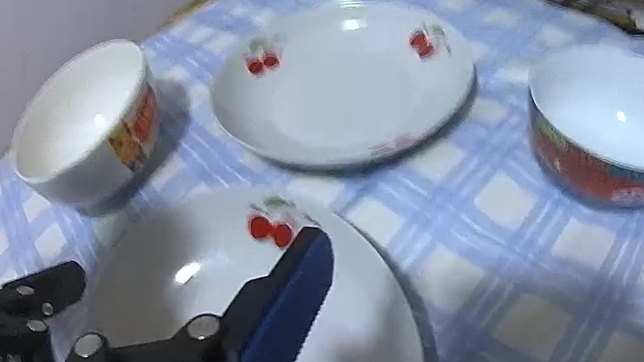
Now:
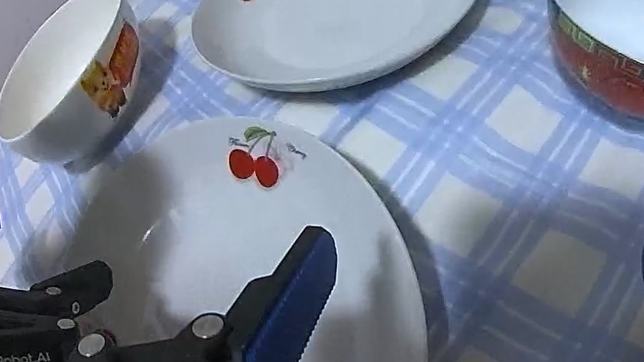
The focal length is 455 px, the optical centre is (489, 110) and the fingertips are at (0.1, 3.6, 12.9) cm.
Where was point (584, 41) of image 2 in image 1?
[557, 140]
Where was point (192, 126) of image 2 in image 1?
[213, 191]
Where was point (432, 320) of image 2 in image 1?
out of view
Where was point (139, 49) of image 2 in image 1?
[156, 111]
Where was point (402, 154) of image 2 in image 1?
[401, 227]
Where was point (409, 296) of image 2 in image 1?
[411, 341]
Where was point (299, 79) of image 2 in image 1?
[308, 156]
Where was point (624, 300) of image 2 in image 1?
[586, 351]
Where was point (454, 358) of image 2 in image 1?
out of view
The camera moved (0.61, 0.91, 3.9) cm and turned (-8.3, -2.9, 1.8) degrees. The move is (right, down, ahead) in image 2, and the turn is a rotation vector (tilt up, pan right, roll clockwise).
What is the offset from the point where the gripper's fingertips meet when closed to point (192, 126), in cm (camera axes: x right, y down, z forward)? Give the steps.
In image 1: (213, 191)
Lens distortion: too large to triangulate
Depth by eye ≈ 18.5 cm
Right of the camera ≈ -14.3 cm
Down from the camera ≈ 0.8 cm
Offset = (right, down, depth) - fingertips = (-14.3, 0.8, 18.5) - (0.1, 3.6, 12.9) = (-14.4, -2.8, 5.6) cm
Between the fingers? no
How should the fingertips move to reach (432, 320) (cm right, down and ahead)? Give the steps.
In image 1: out of view, so can't triangulate
Depth by eye ≈ 16.1 cm
Right of the camera ≈ -2.2 cm
Down from the camera ≈ 8.1 cm
Offset = (right, down, depth) - fingertips = (-2.2, 8.1, 16.1) - (0.1, 3.6, 12.9) = (-2.3, 4.5, 3.2) cm
Between the fingers? no
